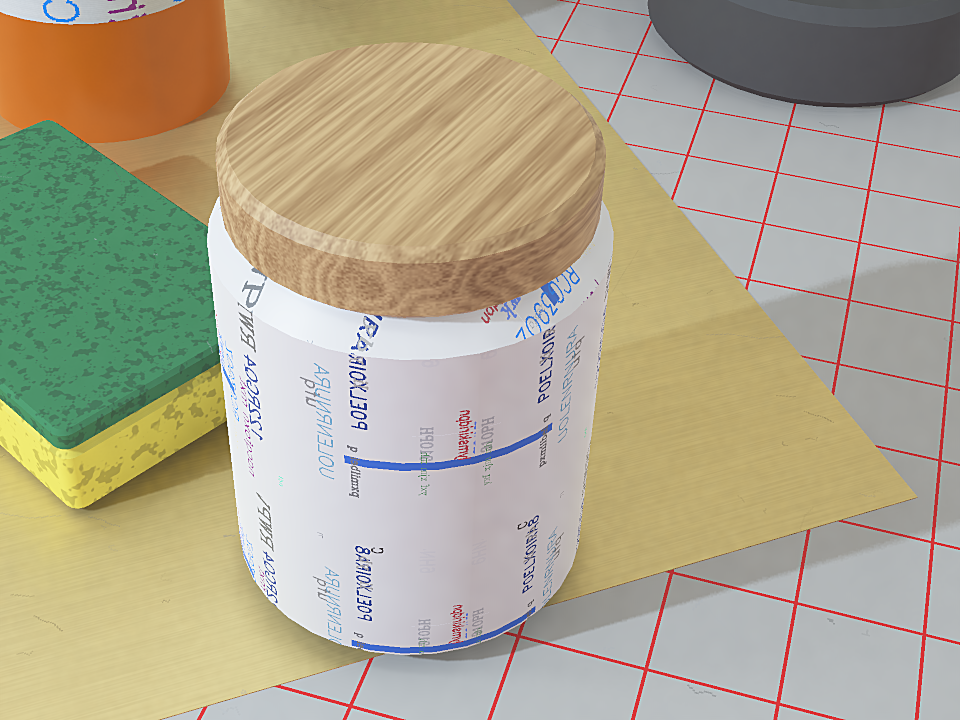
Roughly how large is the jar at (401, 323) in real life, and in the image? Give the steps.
Real span: about 12.2 cm
Edges: (370, 651), (429, 43)
Span in the image = sqrt((429 - 370)^2 + (651 - 43)^2) = 611 px
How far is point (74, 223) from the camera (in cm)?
37.2
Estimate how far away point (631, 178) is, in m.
0.44
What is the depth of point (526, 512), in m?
0.28
